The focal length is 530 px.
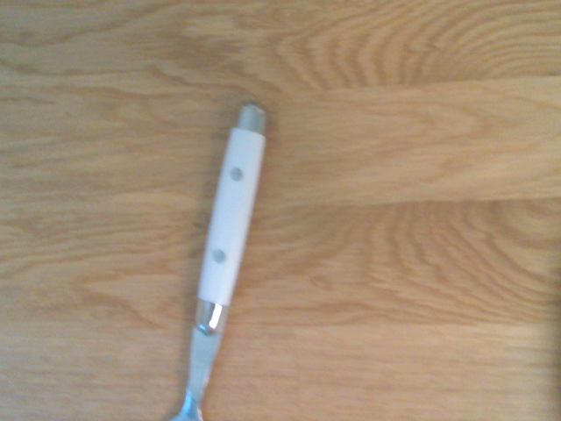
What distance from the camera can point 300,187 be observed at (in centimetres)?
23.4

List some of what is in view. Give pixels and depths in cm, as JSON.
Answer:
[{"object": "fork", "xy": [224, 254], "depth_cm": 22.1}]

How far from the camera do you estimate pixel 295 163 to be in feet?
0.77

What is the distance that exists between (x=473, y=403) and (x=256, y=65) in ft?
0.56

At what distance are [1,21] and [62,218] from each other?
0.10 meters

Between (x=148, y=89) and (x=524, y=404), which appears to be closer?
(x=524, y=404)

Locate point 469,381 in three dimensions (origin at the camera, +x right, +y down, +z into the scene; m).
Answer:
(0.078, 0.073, 0.222)

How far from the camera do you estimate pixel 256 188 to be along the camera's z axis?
0.772ft

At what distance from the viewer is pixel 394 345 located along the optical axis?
225 millimetres

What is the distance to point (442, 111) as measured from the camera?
23.1 cm

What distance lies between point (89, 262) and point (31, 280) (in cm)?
2.8

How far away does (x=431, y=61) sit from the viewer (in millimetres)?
232

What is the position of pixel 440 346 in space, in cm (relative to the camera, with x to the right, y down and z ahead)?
(6.6, 5.9, 22.4)

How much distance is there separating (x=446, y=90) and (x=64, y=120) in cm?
17.1

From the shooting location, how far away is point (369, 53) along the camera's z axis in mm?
235

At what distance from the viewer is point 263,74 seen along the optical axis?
23.9 centimetres
